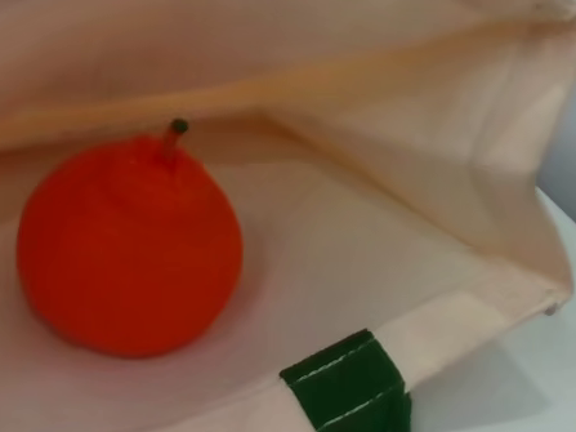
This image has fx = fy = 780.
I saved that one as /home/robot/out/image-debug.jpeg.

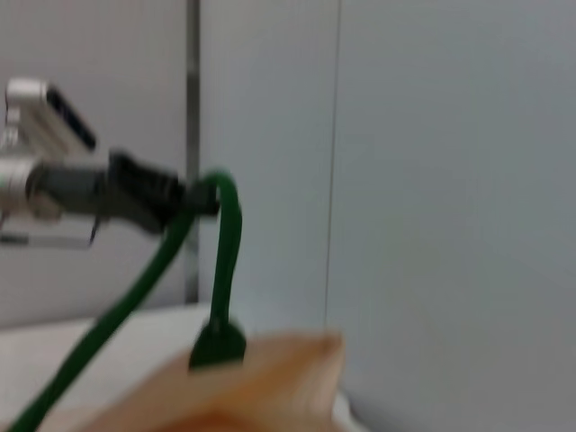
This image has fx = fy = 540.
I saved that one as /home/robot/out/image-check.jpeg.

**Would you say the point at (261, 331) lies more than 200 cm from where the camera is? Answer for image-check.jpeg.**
No

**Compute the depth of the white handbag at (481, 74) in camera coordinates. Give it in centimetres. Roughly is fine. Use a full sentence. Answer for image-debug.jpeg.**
The depth of the white handbag at (481, 74) is 32 cm.

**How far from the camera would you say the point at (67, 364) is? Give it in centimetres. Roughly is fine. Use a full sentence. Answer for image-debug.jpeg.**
Relative to the camera, the point at (67, 364) sits at a depth of 29 cm.

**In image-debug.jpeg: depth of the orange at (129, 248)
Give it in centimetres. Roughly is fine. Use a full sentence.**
The orange at (129, 248) is at a depth of 28 cm.

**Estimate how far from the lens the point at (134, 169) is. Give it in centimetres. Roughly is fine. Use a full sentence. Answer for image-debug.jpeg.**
The range from the camera to the point at (134, 169) is 29 cm.

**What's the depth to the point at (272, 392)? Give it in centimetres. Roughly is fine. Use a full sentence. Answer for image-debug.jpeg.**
The distance from the camera to the point at (272, 392) comes out to 29 cm.

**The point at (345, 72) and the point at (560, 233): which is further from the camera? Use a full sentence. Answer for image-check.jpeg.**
Of the two, the point at (345, 72) and the point at (560, 233), the farther is the point at (345, 72).

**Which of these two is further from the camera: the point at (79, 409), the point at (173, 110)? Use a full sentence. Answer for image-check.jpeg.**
Of the point at (79, 409) and the point at (173, 110), the one farther from the camera is the point at (173, 110).

